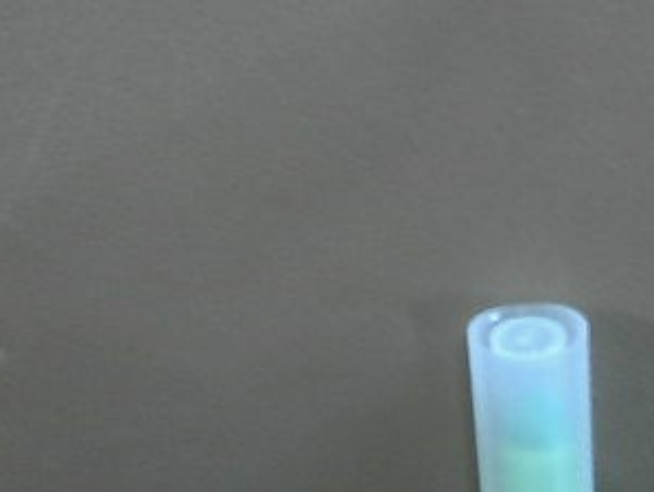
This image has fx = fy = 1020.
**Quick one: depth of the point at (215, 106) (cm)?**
12.8

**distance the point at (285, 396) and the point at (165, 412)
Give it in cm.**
1.7

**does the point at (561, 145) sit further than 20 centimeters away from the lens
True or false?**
false

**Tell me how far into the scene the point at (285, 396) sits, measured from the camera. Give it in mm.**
144

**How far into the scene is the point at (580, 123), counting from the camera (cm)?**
12.3

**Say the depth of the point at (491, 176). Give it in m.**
0.127

